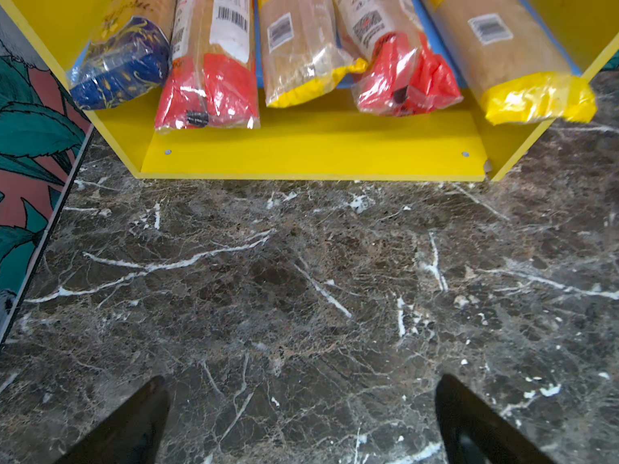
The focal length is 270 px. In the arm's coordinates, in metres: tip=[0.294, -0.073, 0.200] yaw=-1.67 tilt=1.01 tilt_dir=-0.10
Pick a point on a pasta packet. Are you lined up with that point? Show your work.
Pasta packet: pixel (123, 64)
Spot straight below the gripper: (301, 402)
Gap right in the picture ≈ -0.139 m
Gap up in the picture ≈ 0.211 m
Picture right, in the arm's axes = (cos(yaw), sin(yaw)) = (cos(-1.67), sin(-1.67)) = (-0.099, -0.995)
Picture up, in the arm's axes = (-sin(yaw), cos(yaw)) = (0.995, -0.099)
Move = gap right × picture right + gap up × picture up = -0.139 × (-0.099, -0.995) + 0.211 × (0.995, -0.099) = (0.224, 0.117) m
Target = tip + move = (0.294, -0.073) + (0.224, 0.117) = (0.518, 0.044) m
Length of the move = √(0.224² + 0.117²) = 0.253 m
Lined up (within 0.02 m)? 0.253 ≥ 0.02, so no
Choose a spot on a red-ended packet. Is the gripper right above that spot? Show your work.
Red-ended packet: pixel (209, 93)
Spot straight below the gripper: (301, 402)
Gap right in the picture ≈ -0.070 m
Gap up in the picture ≈ 0.193 m
Picture right, in the arm's axes = (cos(yaw), sin(yaw)) = (cos(-1.67), sin(-1.67)) = (-0.099, -0.995)
Picture up, in the arm's axes = (-sin(yaw), cos(yaw)) = (0.995, -0.099)
Move = gap right × picture right + gap up × picture up = -0.070 × (-0.099, -0.995) + 0.193 × (0.995, -0.099) = (0.199, 0.051) m
Target = tip + move = (0.294, -0.073) + (0.199, 0.051) = (0.493, -0.022) m
Length of the move = √(0.199² + 0.051²) = 0.205 m
Lined up (within 0.02 m)? 0.205 ≥ 0.02, so no
